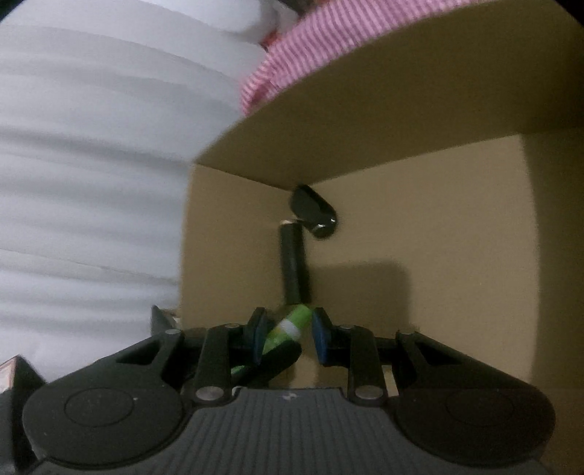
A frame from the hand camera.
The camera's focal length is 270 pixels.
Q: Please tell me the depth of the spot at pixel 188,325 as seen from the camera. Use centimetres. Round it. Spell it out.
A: Nineteen centimetres.
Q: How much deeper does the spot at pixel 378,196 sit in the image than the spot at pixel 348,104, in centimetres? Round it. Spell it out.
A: Seven centimetres.
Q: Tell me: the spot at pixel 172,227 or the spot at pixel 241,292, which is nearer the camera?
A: The spot at pixel 241,292.
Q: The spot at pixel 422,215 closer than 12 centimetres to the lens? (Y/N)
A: N.
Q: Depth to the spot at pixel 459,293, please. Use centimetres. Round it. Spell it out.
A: Thirteen centimetres.
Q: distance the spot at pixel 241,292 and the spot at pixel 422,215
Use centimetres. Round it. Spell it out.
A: Fifteen centimetres.
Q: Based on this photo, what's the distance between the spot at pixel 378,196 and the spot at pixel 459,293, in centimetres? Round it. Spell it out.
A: Nine centimetres.
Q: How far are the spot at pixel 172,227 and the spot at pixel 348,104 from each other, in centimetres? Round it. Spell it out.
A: One hundred eight centimetres.
